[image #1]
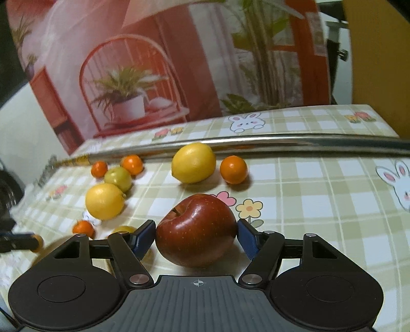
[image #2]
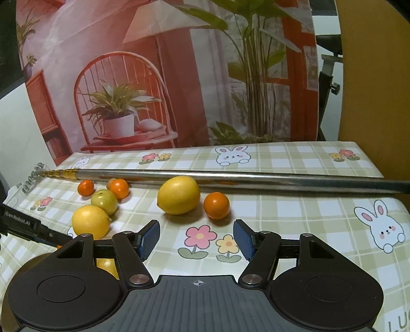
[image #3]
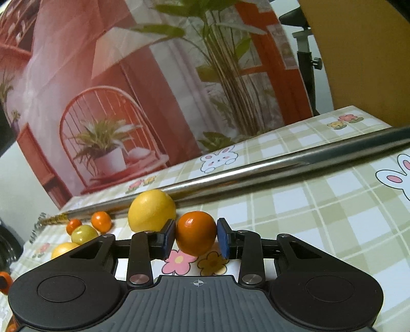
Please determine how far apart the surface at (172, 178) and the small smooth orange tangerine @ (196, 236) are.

25.4 cm

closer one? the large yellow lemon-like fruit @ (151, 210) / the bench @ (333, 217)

the bench

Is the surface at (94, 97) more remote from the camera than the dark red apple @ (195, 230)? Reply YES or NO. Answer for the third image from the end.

YES

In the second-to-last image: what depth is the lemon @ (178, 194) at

25.9 cm

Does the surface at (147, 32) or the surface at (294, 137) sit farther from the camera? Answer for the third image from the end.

the surface at (147, 32)

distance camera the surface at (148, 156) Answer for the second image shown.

47.7 cm

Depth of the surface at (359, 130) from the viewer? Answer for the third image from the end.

24.9 cm

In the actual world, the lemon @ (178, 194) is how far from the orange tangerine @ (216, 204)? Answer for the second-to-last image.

5.3 cm

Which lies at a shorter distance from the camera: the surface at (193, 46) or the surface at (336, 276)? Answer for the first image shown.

the surface at (336, 276)

